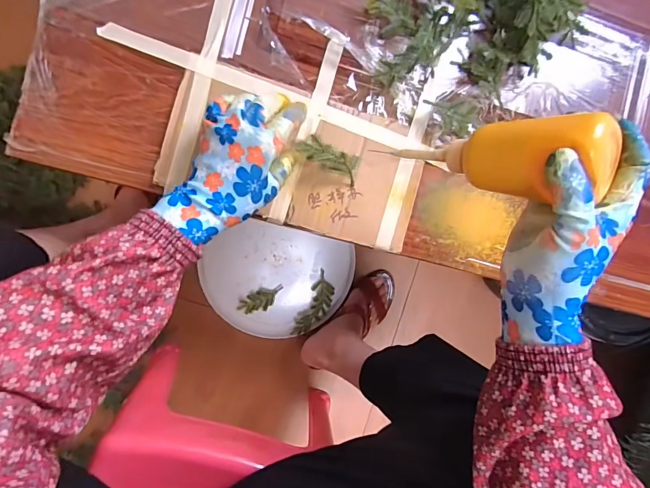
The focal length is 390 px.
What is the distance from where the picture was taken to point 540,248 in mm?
271

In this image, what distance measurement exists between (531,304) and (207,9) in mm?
440

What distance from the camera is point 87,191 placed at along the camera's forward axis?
73.0cm

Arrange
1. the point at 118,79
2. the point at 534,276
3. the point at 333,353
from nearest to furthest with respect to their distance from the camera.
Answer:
the point at 534,276
the point at 118,79
the point at 333,353

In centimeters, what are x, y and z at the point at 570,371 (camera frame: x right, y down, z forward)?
(17.5, 9.1, 27.3)

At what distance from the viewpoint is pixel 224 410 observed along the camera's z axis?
0.795 metres

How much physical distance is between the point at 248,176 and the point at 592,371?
1.024ft

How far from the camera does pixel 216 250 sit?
2.462ft

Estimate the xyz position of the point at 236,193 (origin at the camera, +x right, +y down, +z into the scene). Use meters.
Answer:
(-0.079, -0.045, 0.351)

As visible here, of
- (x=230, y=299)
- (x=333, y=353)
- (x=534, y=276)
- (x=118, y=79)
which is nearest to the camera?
(x=534, y=276)

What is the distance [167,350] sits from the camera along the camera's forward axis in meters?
0.733

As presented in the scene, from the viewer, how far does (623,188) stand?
26.7 centimetres

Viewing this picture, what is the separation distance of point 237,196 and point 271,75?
17.8 centimetres

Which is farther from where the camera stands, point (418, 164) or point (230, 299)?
point (230, 299)

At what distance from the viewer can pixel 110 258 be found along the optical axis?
0.960ft

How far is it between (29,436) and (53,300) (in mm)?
95

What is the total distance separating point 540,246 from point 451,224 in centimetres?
20.7

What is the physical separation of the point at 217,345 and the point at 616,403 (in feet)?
2.234

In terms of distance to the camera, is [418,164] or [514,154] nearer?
[514,154]

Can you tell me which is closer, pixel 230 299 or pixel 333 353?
pixel 333 353

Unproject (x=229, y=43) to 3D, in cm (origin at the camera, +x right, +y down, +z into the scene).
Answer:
(-10.8, -22.7, 44.2)

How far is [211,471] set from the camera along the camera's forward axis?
0.488 m

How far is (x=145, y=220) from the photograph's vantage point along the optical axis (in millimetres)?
332
